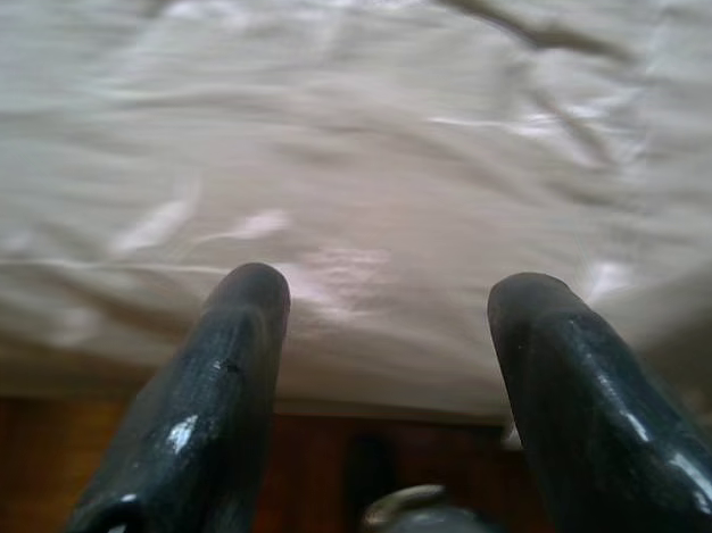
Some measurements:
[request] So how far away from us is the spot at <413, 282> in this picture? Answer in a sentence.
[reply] The camera sees the spot at <413, 282> at a depth of 10.1 in.
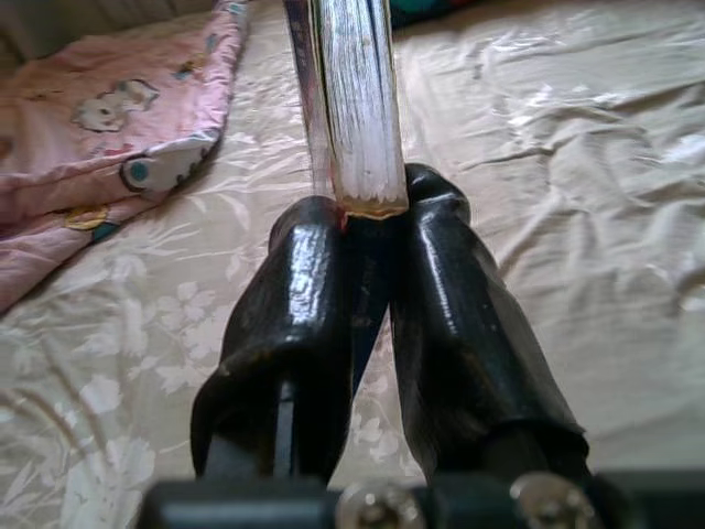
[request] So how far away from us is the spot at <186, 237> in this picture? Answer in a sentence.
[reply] The camera sees the spot at <186, 237> at a depth of 25.0 in.
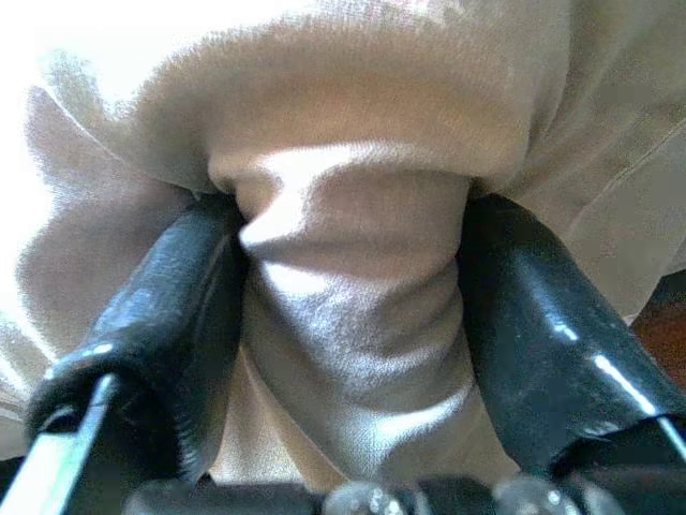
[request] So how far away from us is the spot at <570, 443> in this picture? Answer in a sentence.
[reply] The camera sees the spot at <570, 443> at a depth of 2.2 in.
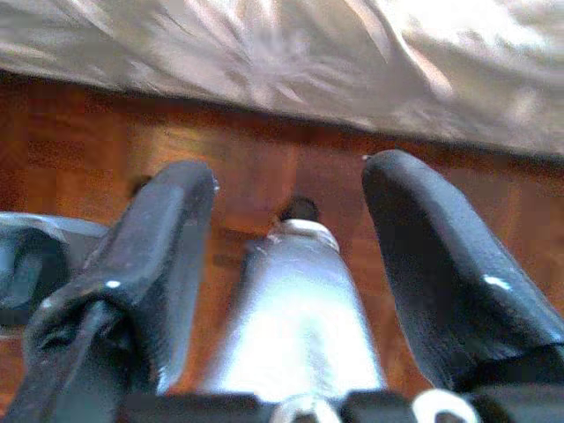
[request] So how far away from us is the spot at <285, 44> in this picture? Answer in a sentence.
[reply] The camera sees the spot at <285, 44> at a depth of 12.6 in.
